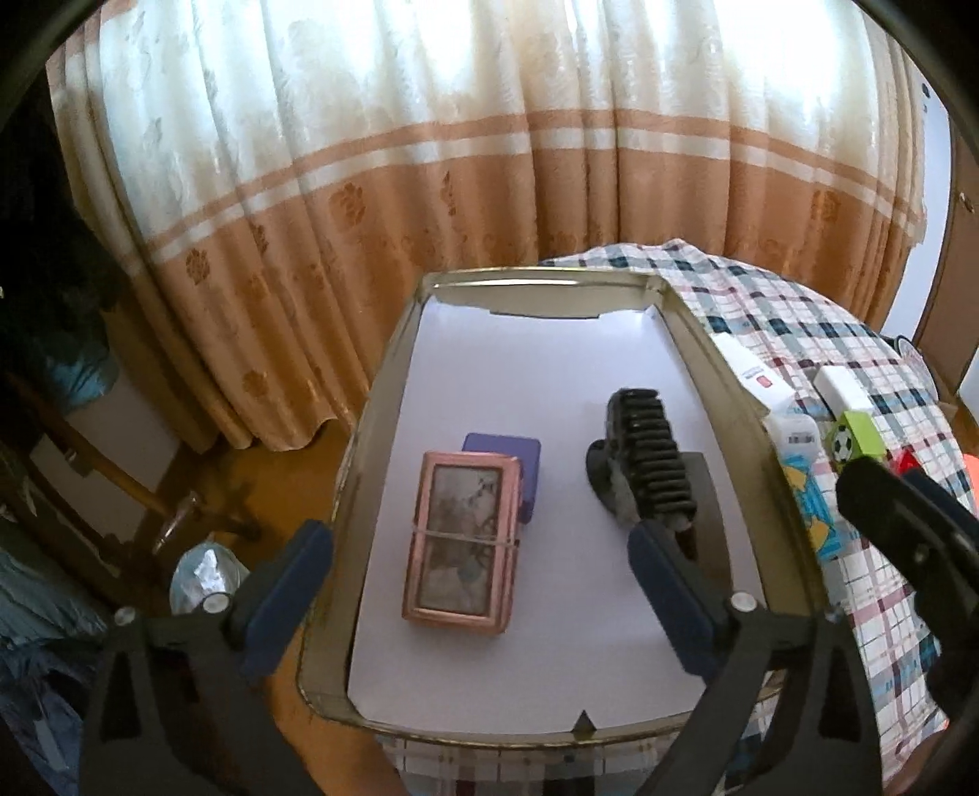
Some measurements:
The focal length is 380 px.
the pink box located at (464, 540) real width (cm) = 4.2
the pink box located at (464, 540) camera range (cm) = 14.1
